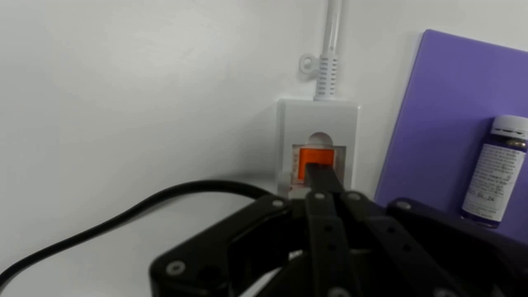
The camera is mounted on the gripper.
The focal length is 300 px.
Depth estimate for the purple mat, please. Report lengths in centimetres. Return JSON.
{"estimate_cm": 21.6}

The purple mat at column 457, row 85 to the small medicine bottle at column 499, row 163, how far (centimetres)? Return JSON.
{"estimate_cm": 6.1}

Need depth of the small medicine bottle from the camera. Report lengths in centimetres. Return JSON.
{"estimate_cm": 20.5}

